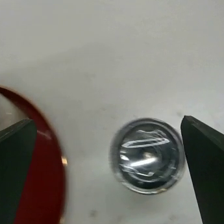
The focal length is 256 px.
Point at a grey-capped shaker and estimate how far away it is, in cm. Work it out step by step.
Position in the image: (147, 155)
Endpoints: (140, 118), (154, 194)
Size in pixels = sqrt((154 - 140)**2 + (194 - 118)**2) = 77 px
Physical size ~ 6.3 cm
Distance = focal length * physical size / size in pixels = 256 * 6.3 / 77 = 20.9 cm
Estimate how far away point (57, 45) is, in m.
0.416
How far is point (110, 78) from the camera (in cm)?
38.5
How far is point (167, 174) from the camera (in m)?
0.205
